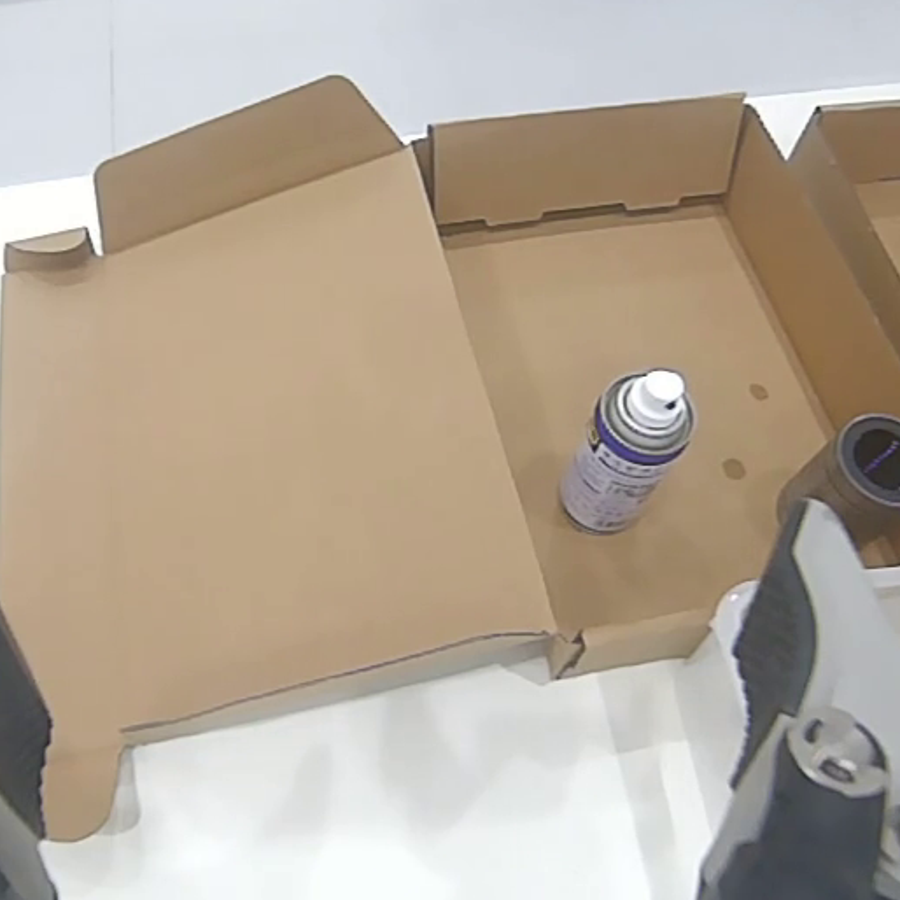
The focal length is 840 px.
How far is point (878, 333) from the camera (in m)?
0.443
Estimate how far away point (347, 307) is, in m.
0.464
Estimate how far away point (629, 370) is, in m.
0.503
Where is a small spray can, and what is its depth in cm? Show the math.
Pixel: (645, 421)
Endpoints: (589, 423), (663, 473)
Size in the image = √((663 − 589)² + (473 − 423)²) = 89 px
Physical size ≈ 4.0 cm
Depth = focal length × physical size / size in the image = 840 × 4.0 / 89 = 37.8 cm
